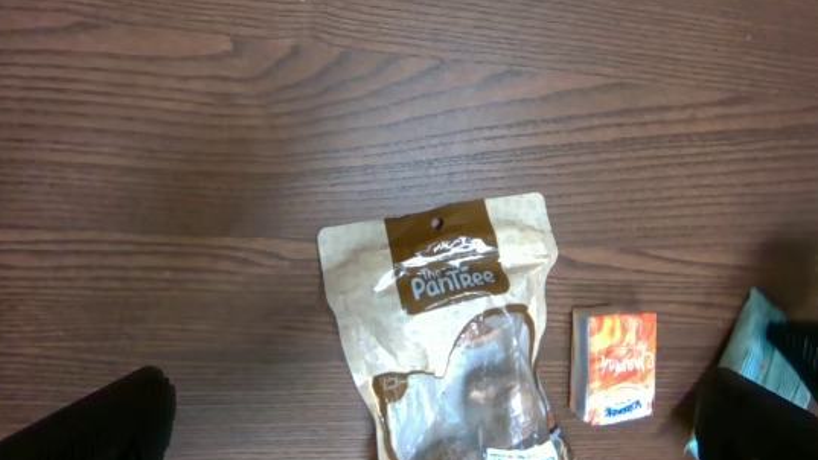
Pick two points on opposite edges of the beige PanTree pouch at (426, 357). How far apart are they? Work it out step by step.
True size ≈ 12.6 cm
Edges: (350, 367), (539, 344)
Size in the image = √((539 - 350)² + (367 - 344)²) = 190 px
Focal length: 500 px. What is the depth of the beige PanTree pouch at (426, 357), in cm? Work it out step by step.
Depth = focal length · true size / size in the image = 500 · 12.6 / 190 = 33.2 cm
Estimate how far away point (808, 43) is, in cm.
38.1
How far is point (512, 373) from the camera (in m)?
0.32
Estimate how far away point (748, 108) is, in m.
0.37
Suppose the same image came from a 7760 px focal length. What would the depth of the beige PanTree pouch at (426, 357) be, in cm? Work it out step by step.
Depth = focal length · true size / size in the image = 7760 · 12.6 / 190 = 514.6 cm
